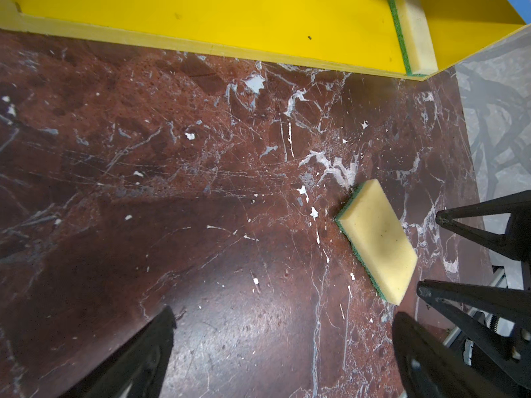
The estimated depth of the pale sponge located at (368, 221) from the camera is 23.5 cm.
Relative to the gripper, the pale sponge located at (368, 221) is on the right.
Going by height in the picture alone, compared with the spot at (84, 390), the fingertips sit higher.
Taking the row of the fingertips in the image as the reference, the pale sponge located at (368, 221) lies above it.
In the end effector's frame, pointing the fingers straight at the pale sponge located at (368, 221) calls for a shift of 9.3 cm to the right and 3.8 cm down.
